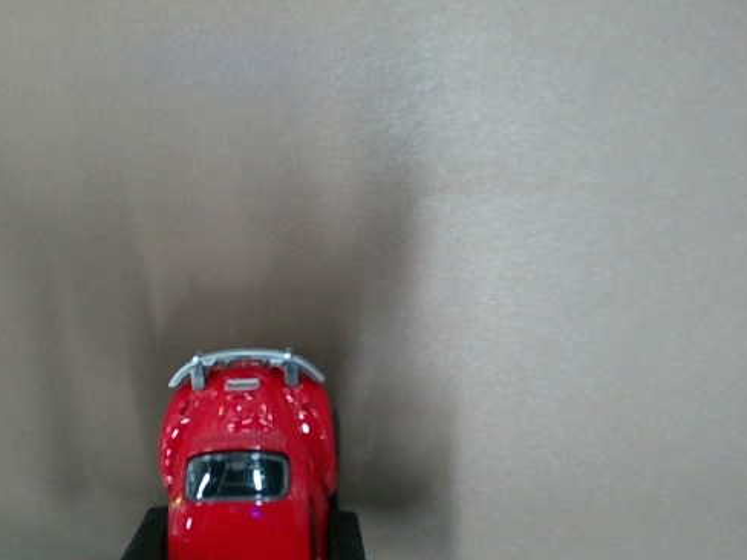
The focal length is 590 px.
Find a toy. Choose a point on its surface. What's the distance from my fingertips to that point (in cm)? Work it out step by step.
Where the fingertips would meet: pixel (255, 546), depth ~ 16.4 cm
Toy: pixel (248, 429), depth ~ 14.0 cm
Forward = object depth - fingertip depth = 14.0 - 16.4 = -2.4 cm
Right of the fingertips ~ 0.0 cm
Down from the fingertips ~ -3.7 cm
Straight-line distance = sqrt(forward**2 + right**2 + down**2) = sqrt((-2.4)**2 + 0.0**2 + (-3.7)**2) = 4.4 cm
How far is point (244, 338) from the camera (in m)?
0.162
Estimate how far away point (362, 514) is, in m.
0.170
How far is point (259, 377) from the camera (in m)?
0.148
